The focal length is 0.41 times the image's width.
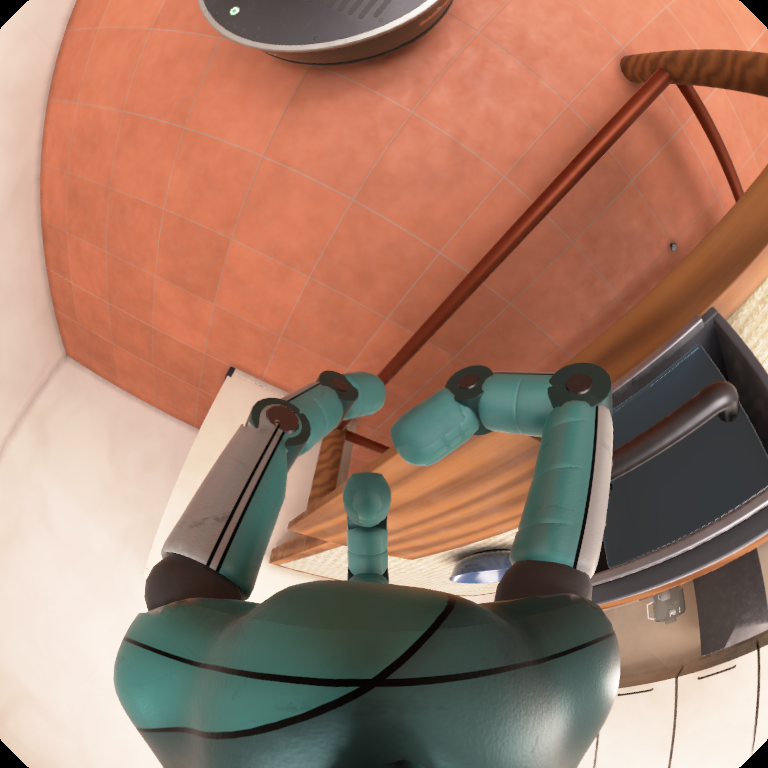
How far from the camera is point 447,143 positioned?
0.639 meters

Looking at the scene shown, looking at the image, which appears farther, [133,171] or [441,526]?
[133,171]

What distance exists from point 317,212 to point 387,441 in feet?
3.792

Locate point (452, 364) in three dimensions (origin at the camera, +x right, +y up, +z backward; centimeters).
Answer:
(26.5, 7.5, -119.8)

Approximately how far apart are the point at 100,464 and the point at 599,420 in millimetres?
2101

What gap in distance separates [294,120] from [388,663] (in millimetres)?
961

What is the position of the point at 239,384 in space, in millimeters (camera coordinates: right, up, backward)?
(-633, -2, -1283)

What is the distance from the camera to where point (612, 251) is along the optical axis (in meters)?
0.770

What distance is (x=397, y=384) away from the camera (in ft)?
4.281

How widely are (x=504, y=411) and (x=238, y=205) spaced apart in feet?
3.344

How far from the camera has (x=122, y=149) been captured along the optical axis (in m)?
0.586

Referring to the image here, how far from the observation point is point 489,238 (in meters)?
0.824

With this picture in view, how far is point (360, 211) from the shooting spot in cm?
80.4

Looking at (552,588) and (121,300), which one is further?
(121,300)

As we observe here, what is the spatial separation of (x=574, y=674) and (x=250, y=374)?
146.0 centimetres

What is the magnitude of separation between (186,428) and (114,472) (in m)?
0.560

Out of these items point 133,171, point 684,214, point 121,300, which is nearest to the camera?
point 684,214

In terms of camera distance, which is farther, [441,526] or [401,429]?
[441,526]

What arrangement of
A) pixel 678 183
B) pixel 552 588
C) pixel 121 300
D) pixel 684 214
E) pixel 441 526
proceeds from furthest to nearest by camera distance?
pixel 121 300, pixel 684 214, pixel 678 183, pixel 441 526, pixel 552 588

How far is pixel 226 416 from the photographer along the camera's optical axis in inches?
45.93

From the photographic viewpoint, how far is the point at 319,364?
1.259m

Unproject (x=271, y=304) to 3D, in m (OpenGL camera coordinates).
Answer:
(-0.404, 0.286, -1.060)

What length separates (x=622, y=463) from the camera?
0.134m
